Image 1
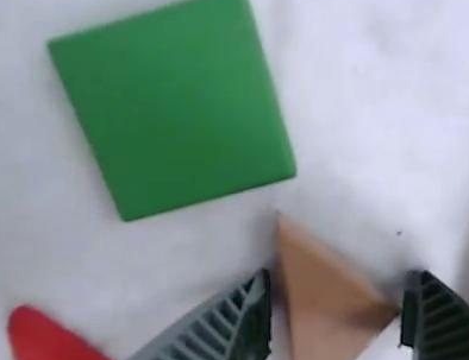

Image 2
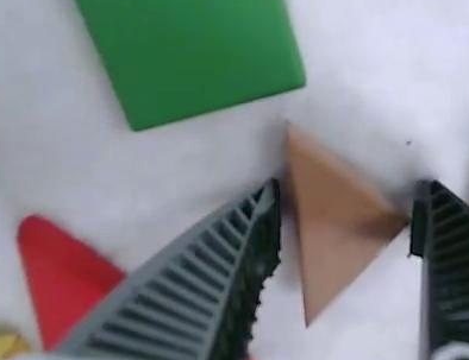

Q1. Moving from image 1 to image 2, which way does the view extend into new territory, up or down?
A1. down

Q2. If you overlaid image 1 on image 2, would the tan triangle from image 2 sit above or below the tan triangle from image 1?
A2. above

